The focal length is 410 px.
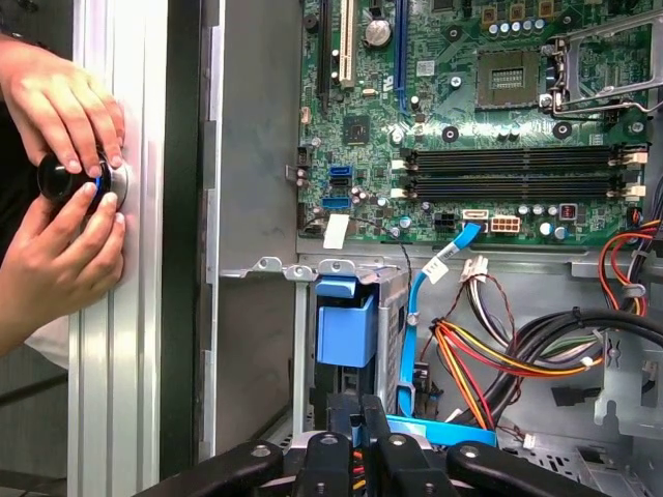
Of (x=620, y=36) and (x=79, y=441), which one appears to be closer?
(x=620, y=36)

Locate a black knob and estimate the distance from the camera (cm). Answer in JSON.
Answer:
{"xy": [73, 176], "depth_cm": 38.3}

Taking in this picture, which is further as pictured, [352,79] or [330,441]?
[352,79]

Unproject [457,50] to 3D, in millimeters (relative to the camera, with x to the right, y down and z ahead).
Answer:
(94, -153, 304)

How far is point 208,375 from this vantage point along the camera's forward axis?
0.196 m

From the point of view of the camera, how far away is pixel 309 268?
0.190 meters

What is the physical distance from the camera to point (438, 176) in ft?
1.014

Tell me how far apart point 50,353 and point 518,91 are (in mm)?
827

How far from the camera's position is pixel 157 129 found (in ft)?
1.321

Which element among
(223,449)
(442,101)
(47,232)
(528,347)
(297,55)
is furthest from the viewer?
(47,232)

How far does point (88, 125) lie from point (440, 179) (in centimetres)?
32.4

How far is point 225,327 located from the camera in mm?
244

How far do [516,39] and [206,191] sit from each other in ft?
0.816

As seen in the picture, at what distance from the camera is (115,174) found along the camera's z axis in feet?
1.333

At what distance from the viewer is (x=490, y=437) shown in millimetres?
171

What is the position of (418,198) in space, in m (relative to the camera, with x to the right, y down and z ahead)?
(0.065, -0.042, 0.307)

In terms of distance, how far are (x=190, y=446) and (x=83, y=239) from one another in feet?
0.891

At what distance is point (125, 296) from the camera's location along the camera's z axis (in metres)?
0.417
